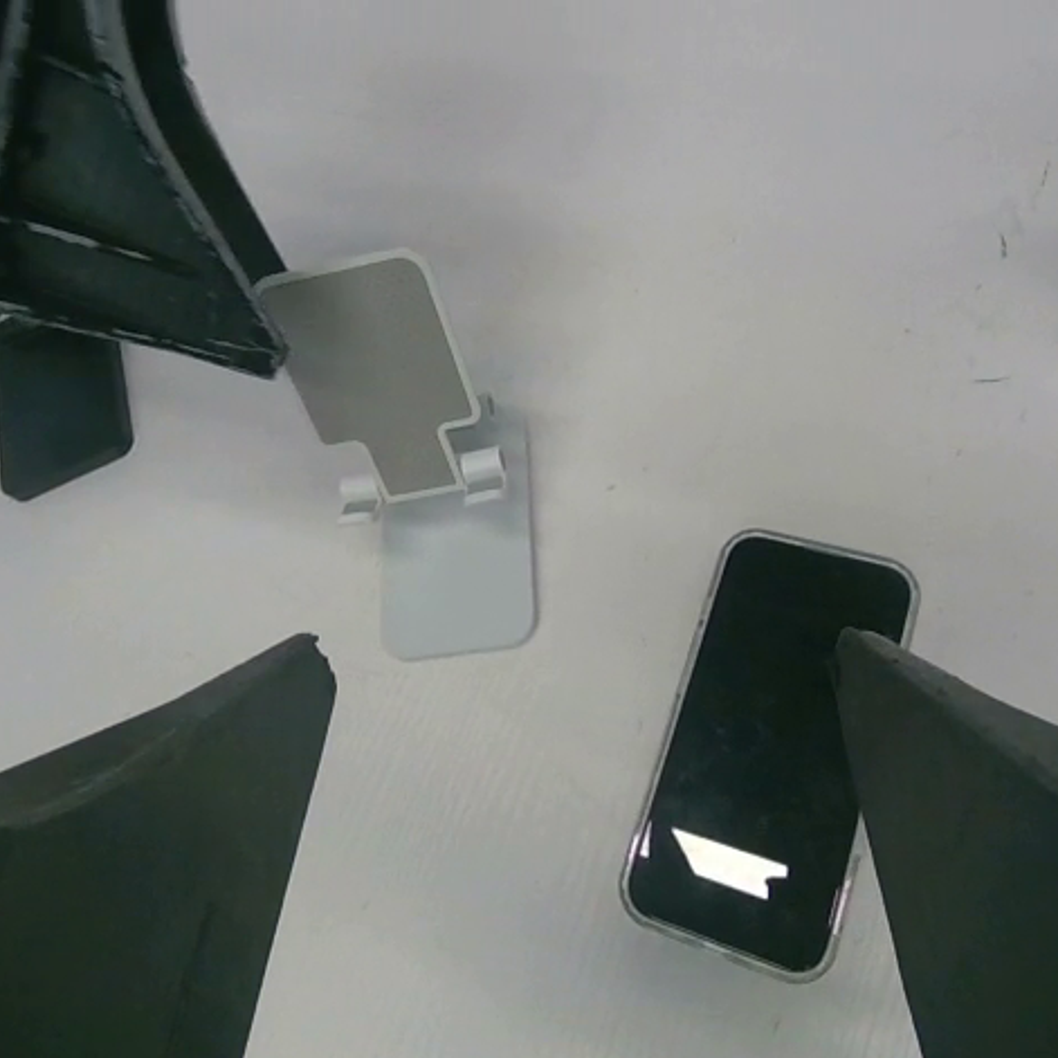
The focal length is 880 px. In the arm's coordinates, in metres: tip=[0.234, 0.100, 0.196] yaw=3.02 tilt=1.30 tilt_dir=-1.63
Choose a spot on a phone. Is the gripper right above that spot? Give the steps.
Phone: at (746, 841)
Where the gripper would land: (694, 796)
Error right in the image: about 0.017 m
Error up in the image: about -0.016 m
Image right, in the arm's axes = (cos(yaw), sin(yaw)) = (cos(3.02), sin(3.02)) = (-0.993, 0.121)
Image up, in the arm's axes = (-sin(yaw), cos(yaw)) = (-0.121, -0.993)
Move = error right * image right + error up * image up = 0.017 * (-0.993, 0.121) + (-0.016) * (-0.121, -0.993) = (-0.015, 0.018) m
Target = tip + move = (0.234, 0.100) + (-0.015, 0.018) = (0.219, 0.118) m
Length of the move = sqrt((-0.015)^2 + 0.018^2) = 0.023 m
Lined up (within 0.02 m)? 0.023 >= 0.02, so no
